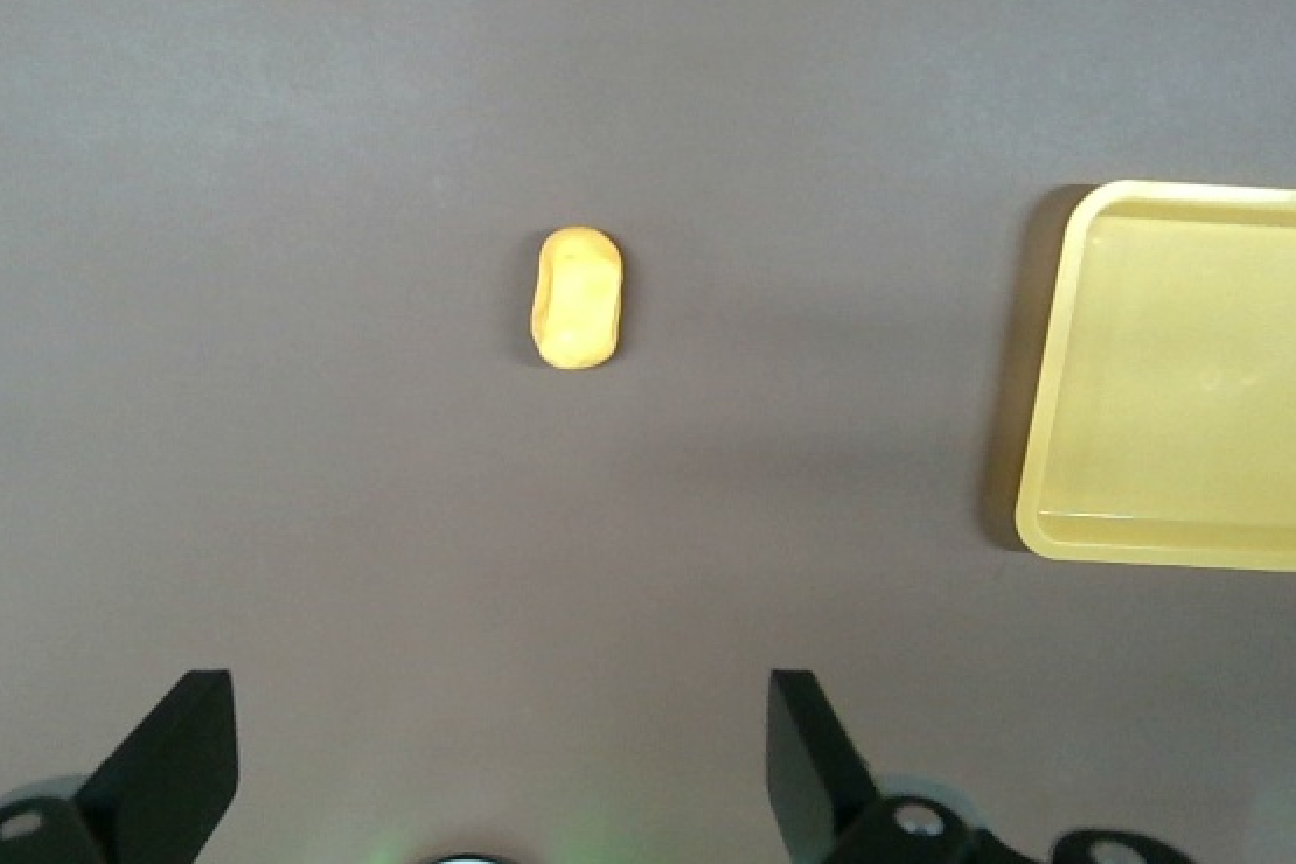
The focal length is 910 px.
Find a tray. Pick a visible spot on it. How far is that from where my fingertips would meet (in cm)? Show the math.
Where the fingertips would meet: at (503, 730), depth: about 16.4 cm
Tray: at (1164, 449), depth: about 61.7 cm
Ahead = object depth - fingertip depth = 61.7 - 16.4 = 45.3 cm
Right of the fingertips: about 42.6 cm
Down from the fingertips: about -2.0 cm
Total distance = sqrt(ahead^2 + right^2 + down^2) = sqrt(45.3^2 + 42.6^2 + (-2.0)^2) = 62.2 cm
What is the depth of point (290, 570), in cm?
63.8
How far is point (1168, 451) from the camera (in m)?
0.618
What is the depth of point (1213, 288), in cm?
59.4
